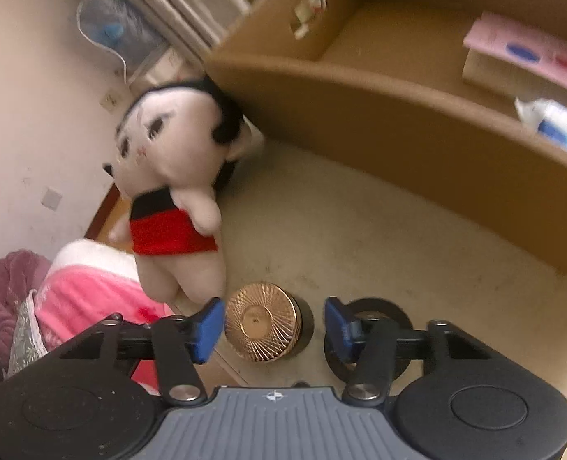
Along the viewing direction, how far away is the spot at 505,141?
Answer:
The camera is 0.112 m from the spot at 505,141.
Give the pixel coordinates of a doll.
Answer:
170,179
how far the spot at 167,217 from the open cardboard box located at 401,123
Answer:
It's about 0.185 m.
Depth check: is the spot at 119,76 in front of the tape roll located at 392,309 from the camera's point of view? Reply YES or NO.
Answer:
NO
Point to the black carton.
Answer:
I can't spot any black carton.
